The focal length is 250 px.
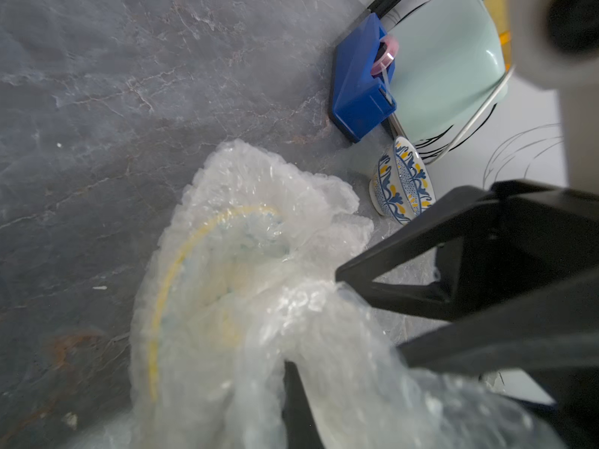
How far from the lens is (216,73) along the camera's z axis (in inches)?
8.02

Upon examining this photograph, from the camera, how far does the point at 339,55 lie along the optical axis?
36.3cm

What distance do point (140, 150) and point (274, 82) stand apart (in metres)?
0.162

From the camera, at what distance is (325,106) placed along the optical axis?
0.324 meters

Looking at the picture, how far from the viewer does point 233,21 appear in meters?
0.233

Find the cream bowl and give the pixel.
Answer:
[160,311]

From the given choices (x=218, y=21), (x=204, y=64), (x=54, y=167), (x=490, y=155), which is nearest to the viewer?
(x=54, y=167)

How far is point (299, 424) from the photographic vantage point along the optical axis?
64 mm

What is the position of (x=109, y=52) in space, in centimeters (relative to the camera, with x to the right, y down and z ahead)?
(-11.6, -9.8, 14.5)

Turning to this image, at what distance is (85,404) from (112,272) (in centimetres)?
5.5

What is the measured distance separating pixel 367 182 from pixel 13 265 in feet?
1.138

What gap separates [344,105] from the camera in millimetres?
311

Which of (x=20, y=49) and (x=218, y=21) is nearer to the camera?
(x=20, y=49)

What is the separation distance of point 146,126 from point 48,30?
0.061 metres

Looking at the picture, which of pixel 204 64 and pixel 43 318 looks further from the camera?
pixel 204 64

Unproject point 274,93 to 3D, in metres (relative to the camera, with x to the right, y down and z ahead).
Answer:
(-0.027, -0.123, 0.253)

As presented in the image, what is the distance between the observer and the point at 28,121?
110 millimetres

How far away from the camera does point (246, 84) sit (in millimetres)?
227
